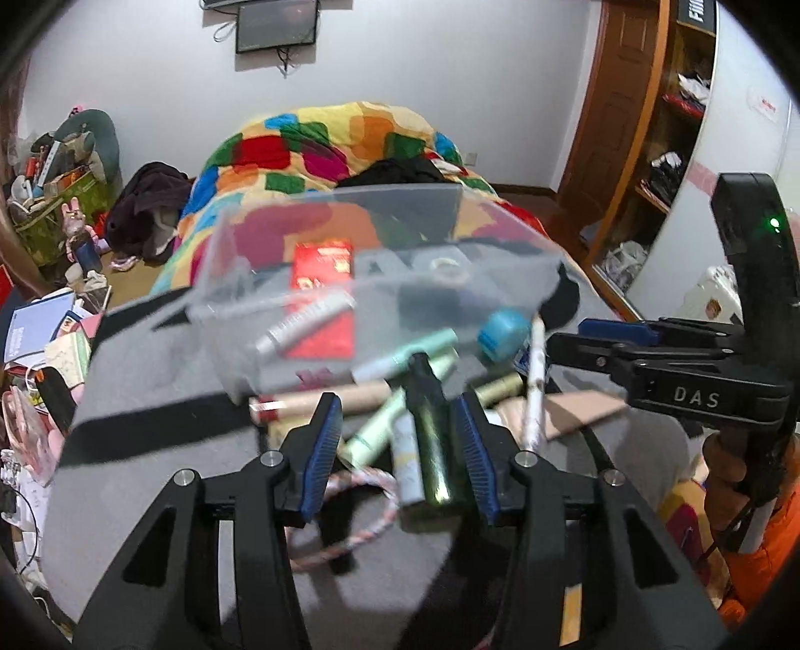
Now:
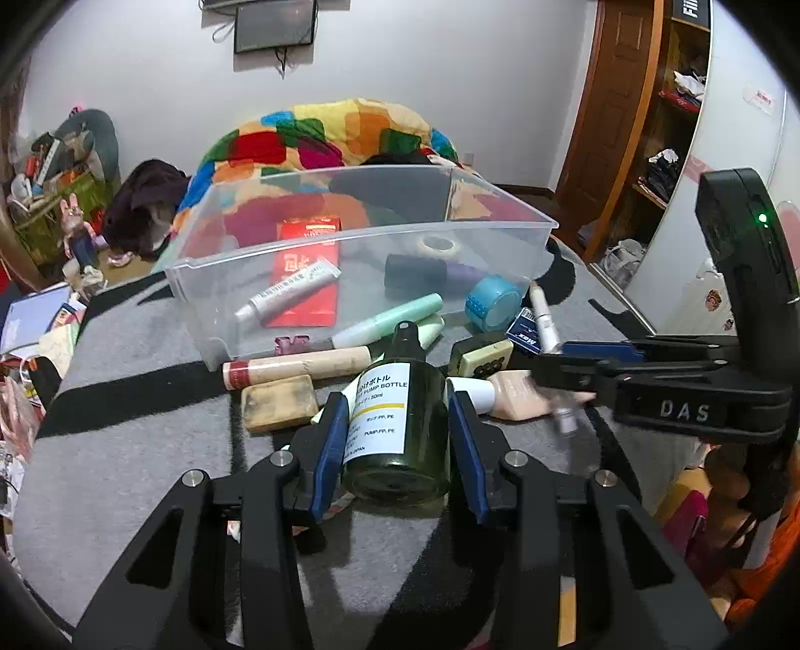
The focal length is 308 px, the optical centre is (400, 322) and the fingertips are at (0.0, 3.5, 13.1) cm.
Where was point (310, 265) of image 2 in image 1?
[325, 294]
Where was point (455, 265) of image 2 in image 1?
[466, 295]
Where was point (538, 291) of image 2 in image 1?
[539, 325]
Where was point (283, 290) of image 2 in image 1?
[301, 321]
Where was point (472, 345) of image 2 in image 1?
[483, 379]
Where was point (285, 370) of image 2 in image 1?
[311, 406]
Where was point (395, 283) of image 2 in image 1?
[409, 313]
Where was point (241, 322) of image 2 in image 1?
[261, 354]
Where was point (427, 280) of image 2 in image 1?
[440, 310]
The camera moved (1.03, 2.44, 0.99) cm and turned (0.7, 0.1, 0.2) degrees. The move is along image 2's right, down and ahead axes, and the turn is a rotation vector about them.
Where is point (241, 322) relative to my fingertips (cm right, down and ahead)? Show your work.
Same point in image 1: (261, 354)
Lens distortion: too large to triangulate
Depth ≈ 15.9 cm
Right of the camera ≈ -9.1 cm
Down from the camera ≈ 0.0 cm
Offset = (right, down, depth) - fingertips = (-9.1, 0.0, 15.9) - (0.0, 3.5, 13.1) = (-9.1, -3.5, 2.8) cm
Between the fingers? no
